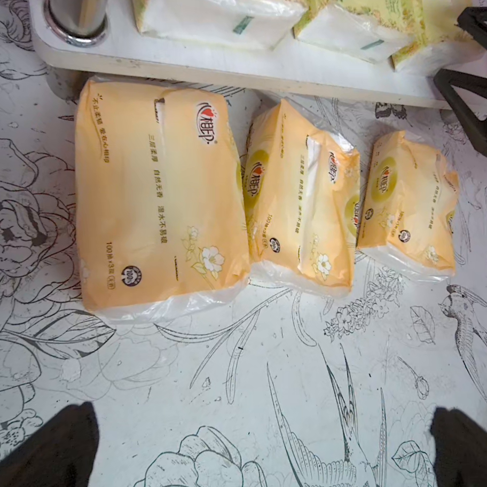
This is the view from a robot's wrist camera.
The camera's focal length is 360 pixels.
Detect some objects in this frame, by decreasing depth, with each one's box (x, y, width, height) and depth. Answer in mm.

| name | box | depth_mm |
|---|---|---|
| yellow tissue pack | [358, 131, 101, 150] | 337 |
| yellow tissue pack | [243, 100, 117, 196] | 285 |
| yellow tissue pack | [75, 80, 175, 243] | 216 |

